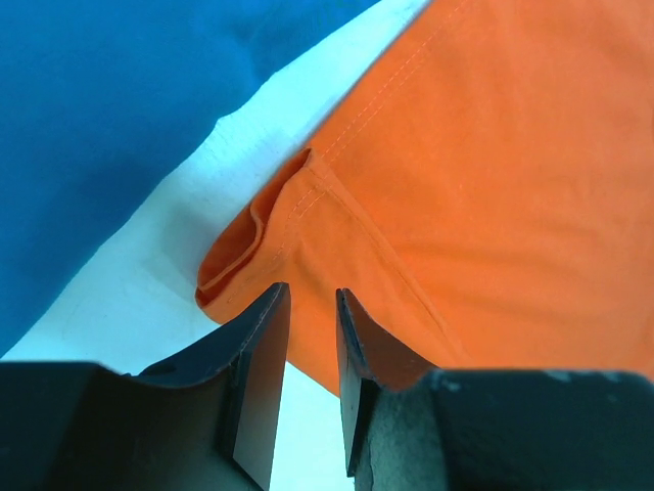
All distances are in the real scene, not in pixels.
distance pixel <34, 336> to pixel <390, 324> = 18.4 centimeters
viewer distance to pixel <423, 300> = 25.7 centimeters
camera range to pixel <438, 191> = 23.6 centimeters
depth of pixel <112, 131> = 11.7 centimeters
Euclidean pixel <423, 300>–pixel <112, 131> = 20.0 centimeters
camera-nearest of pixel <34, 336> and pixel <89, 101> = Pixel <89, 101>
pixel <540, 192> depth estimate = 28.3 centimeters
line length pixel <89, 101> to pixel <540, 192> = 27.8 centimeters
